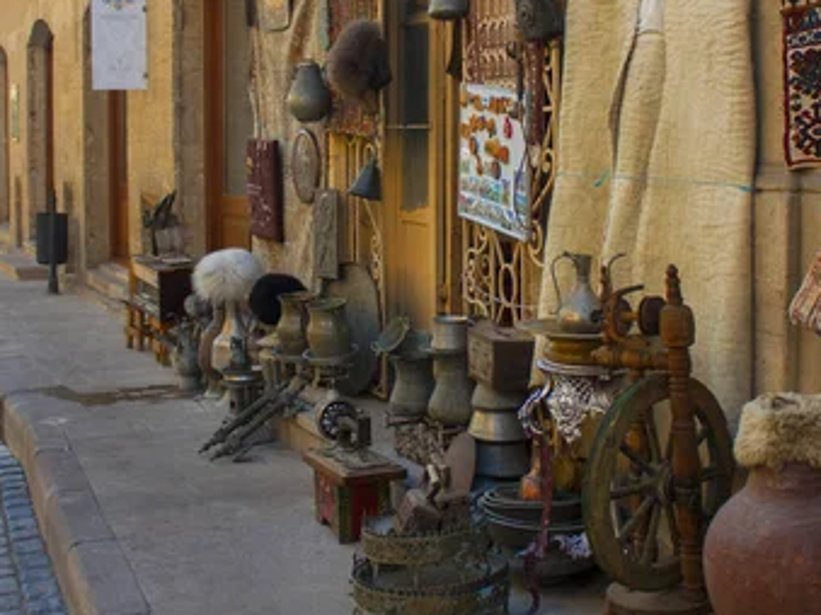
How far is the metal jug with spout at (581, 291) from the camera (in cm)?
448.4
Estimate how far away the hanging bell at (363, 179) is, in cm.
747.7
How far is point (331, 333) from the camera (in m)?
7.156
